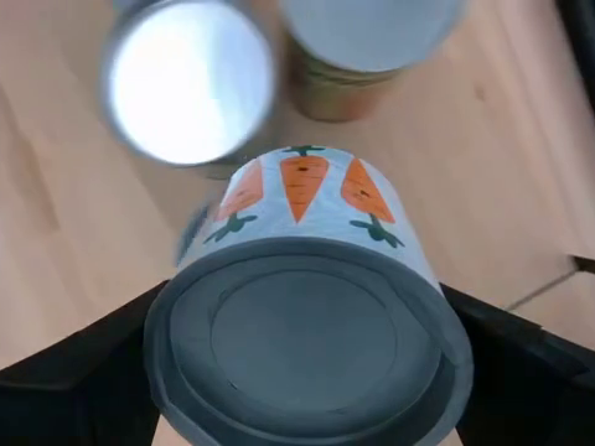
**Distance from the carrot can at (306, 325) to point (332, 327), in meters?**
0.005 meters

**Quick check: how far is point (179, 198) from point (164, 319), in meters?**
0.230 meters

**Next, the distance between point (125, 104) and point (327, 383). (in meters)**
0.125 meters

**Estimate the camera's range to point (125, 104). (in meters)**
0.150 meters

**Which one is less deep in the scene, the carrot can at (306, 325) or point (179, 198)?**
the carrot can at (306, 325)

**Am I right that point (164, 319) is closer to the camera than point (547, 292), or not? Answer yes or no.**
yes

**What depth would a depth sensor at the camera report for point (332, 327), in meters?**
0.080 meters

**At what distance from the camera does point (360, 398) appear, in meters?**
0.086 meters

